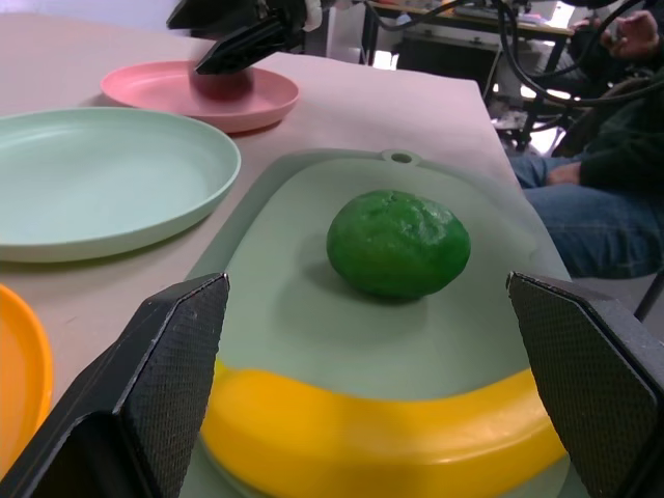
Query: Depth reading at the spot at pixel (383, 130)? Round it.
Result: 43 centimetres
Query: For this image, determine the depth of the spot at pixel (213, 289). Round it.
Result: 9 centimetres
Query: depth check: the spot at pixel (550, 252) vs the spot at pixel (451, 154), which is farther
Result: the spot at pixel (451, 154)
Query: Distance of the spot at pixel (383, 130) relative to the spot at pixel (180, 222)? Round it.
Result: 27 centimetres
Query: Give me the range from the camera to the spot at pixel (270, 212). Round it.
Result: 27 centimetres
Query: Which object, the spot at pixel (239, 478) or the spot at pixel (180, 222), has more distance to the camera?
Result: the spot at pixel (180, 222)
